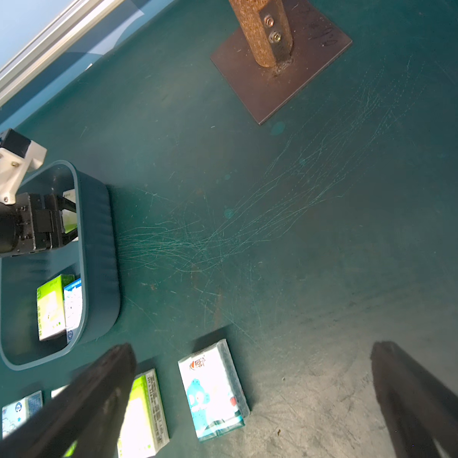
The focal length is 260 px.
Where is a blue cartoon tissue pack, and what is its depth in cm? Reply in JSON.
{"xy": [218, 404], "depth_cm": 26.1}
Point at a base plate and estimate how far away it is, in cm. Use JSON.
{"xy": [266, 88], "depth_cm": 34.5}
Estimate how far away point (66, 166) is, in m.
0.369
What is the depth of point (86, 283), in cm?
30.9
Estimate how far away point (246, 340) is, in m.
0.291
